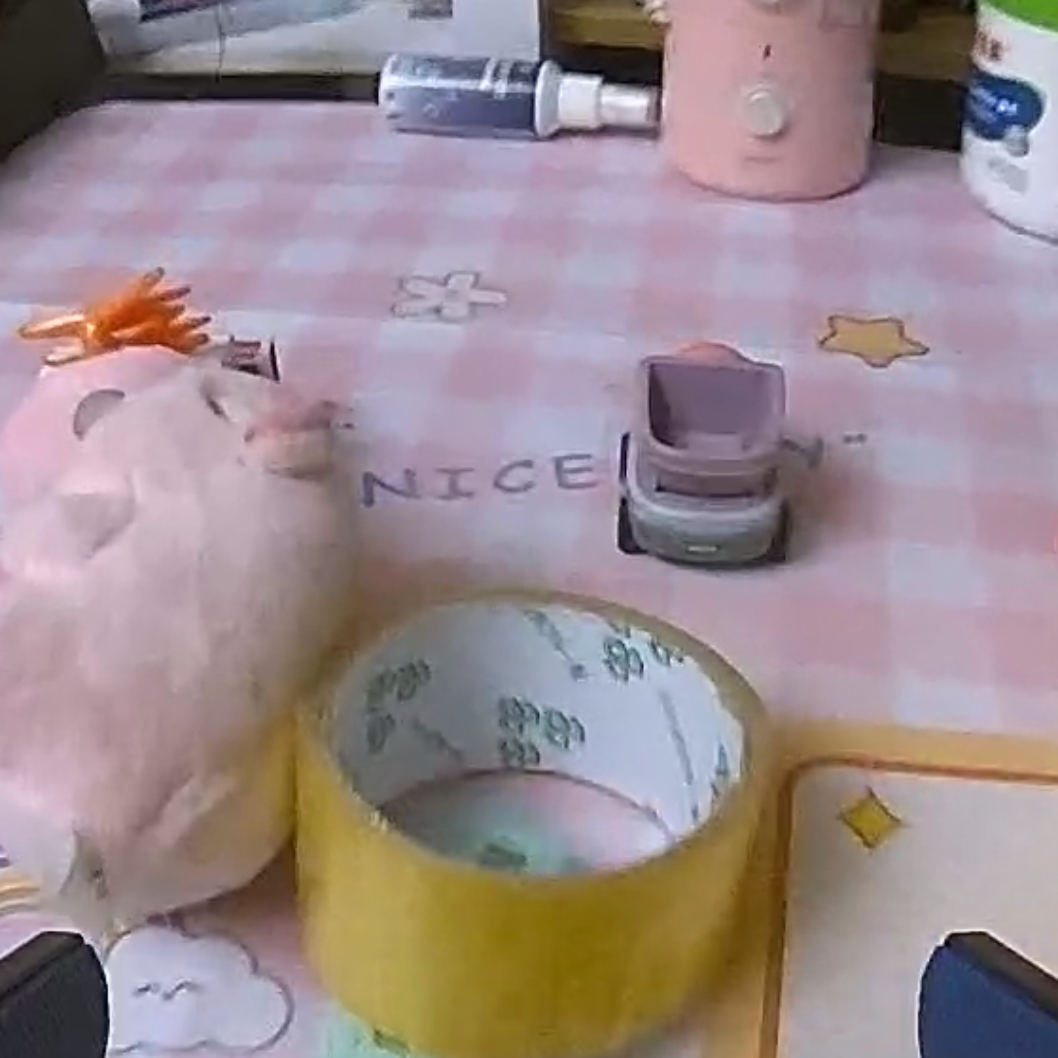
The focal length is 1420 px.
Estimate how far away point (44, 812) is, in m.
0.231
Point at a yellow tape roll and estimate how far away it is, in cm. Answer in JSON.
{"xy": [538, 816], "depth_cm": 29.6}
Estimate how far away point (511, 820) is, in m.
0.296
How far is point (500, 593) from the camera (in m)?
0.285
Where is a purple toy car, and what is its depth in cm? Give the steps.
Location: (703, 476)
Opposite edges: (697, 569), (721, 347)
Span in the image = sqrt((721 - 697)^2 + (569 - 347)^2) = 223 px
Physical span ≈ 5.6 cm
Distance from the camera = focal length * physical span / span in the image = 1420 * 5.6 / 223 = 35.7 cm
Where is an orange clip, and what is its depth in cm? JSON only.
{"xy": [122, 315], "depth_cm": 34.0}
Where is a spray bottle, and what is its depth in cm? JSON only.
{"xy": [510, 91], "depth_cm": 57.2}
